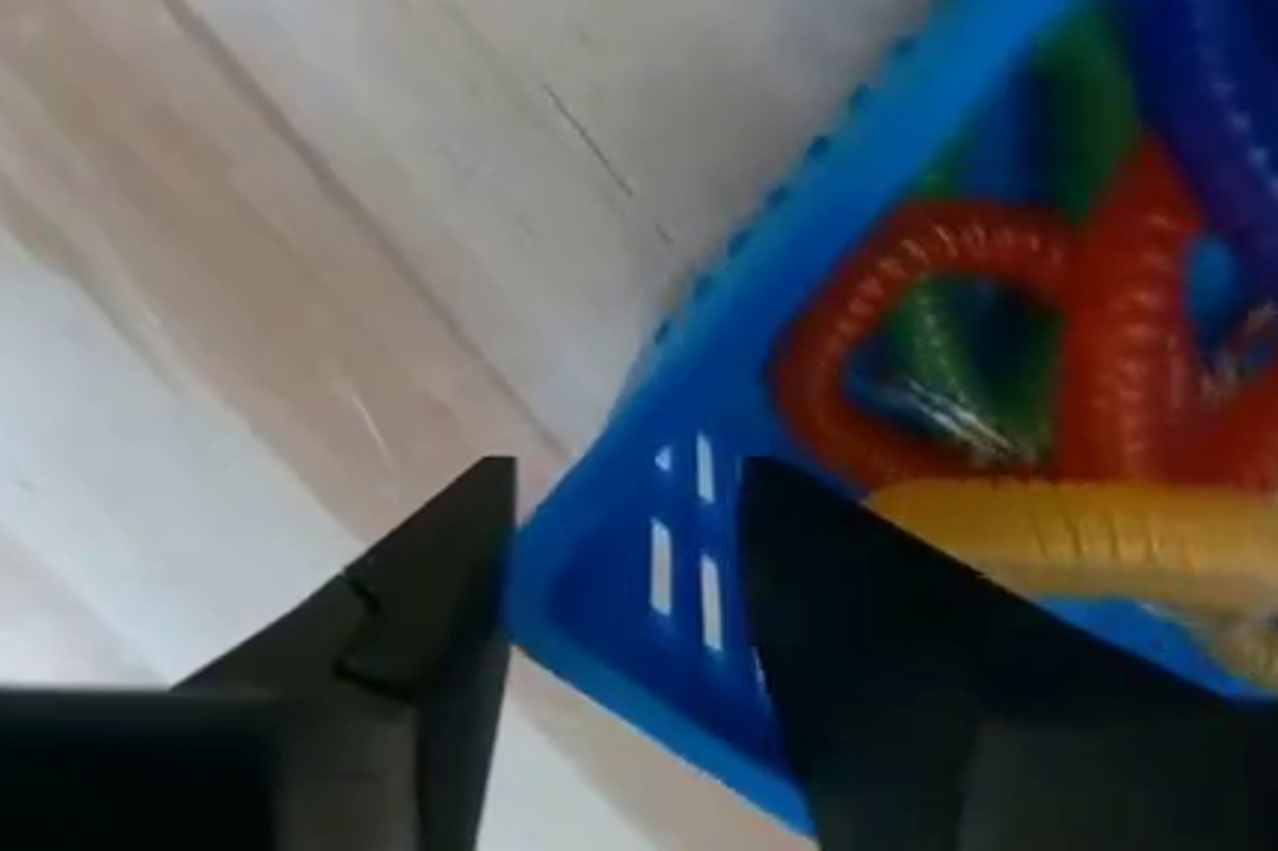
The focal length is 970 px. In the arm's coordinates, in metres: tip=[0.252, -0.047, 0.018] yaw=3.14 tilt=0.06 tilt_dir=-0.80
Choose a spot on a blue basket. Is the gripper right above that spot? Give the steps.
Blue basket: pixel (891, 146)
Where the gripper would land: (624, 386)
Gap right in the picture ≈ 0.018 m
Gap up in the picture ≈ 0.041 m
Picture right, in the arm's axes = (cos(yaw), sin(yaw)) = (cos(3.14), sin(3.14)) = (-1.000, 0.002)
Picture up, in the arm's axes = (-sin(yaw), cos(yaw)) = (-0.002, -1.000)
Move = gap right × picture right + gap up × picture up = 0.018 × (-1.000, 0.002) + 0.041 × (-0.002, -1.000) = (-0.018, -0.041) m
New position = tip + move = (0.252, -0.047) + (-0.018, -0.041) = (0.234, -0.088) m
Distance to move = √((-0.018)² + (-0.041)²) = 0.045 m
Lined up (within 0.02 m)? 0.045 ≥ 0.02, so no
